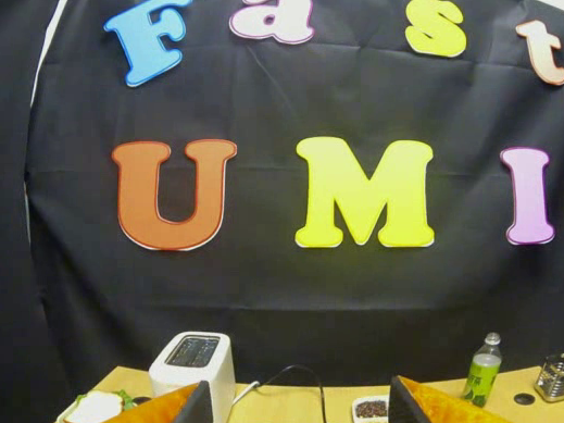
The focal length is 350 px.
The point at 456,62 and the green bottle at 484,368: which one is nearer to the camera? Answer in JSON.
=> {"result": "green bottle at 484,368"}
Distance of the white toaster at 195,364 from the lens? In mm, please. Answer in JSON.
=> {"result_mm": 529}
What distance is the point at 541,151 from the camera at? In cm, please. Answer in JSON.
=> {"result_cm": 76.3}
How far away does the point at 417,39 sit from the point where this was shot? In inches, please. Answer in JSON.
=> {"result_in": 31.5}
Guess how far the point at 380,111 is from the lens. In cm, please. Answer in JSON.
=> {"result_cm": 80.6}
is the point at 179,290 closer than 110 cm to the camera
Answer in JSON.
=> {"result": true}
